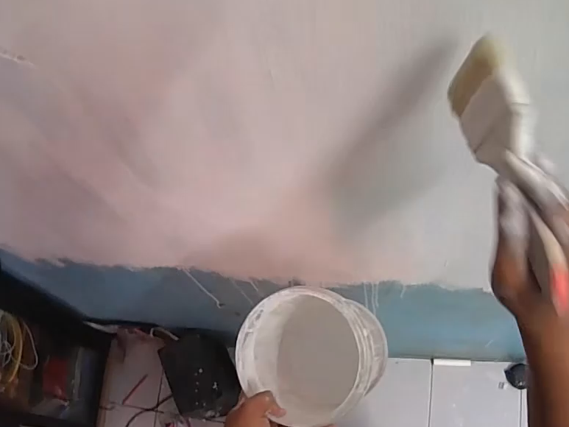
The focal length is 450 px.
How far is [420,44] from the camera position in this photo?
33.0cm

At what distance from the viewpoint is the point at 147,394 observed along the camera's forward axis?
1.363m

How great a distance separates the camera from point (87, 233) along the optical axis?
29.48 inches

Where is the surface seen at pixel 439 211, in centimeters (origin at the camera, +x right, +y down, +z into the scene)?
(19.4, -0.6, 54.9)

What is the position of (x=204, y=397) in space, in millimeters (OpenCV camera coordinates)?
(-225, 483, 1129)

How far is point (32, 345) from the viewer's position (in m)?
1.053

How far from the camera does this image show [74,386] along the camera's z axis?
4.138 feet

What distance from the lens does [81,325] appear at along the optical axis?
4.317 ft

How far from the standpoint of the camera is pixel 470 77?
11.67 inches

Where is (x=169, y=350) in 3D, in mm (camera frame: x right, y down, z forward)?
(-335, 380, 1225)

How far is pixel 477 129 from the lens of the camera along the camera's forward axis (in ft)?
0.992

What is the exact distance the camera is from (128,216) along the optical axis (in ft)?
2.194
